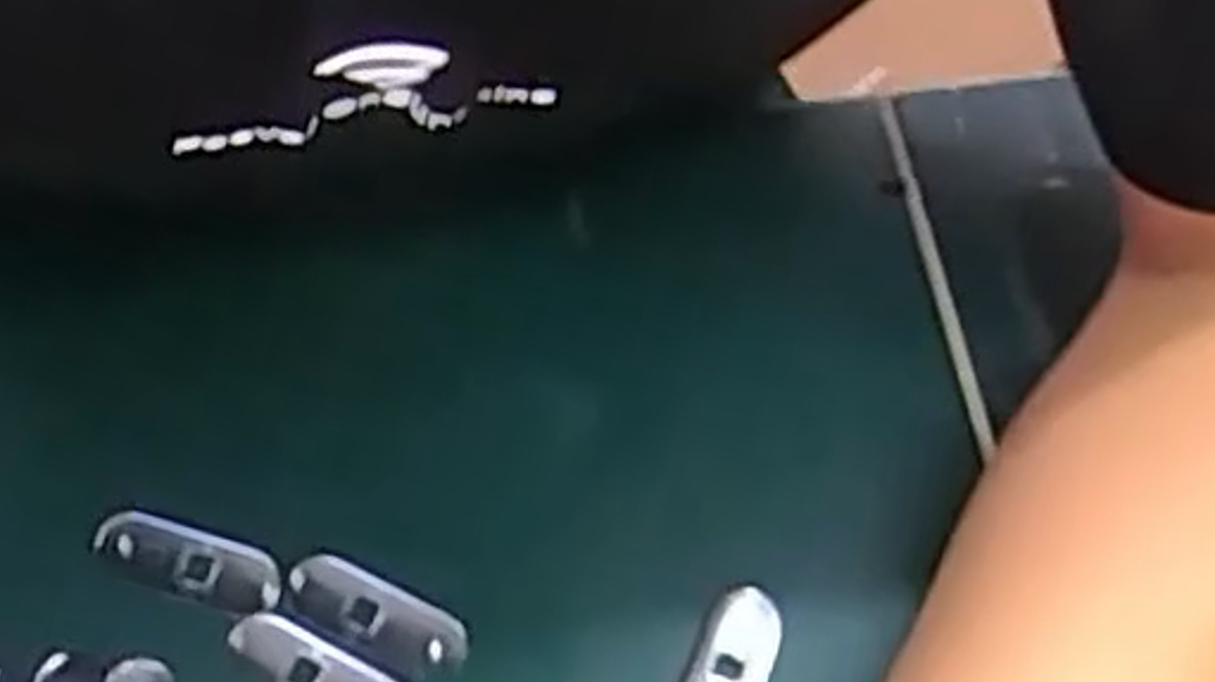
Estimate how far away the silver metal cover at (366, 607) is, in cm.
39.9
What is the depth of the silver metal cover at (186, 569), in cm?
40.7
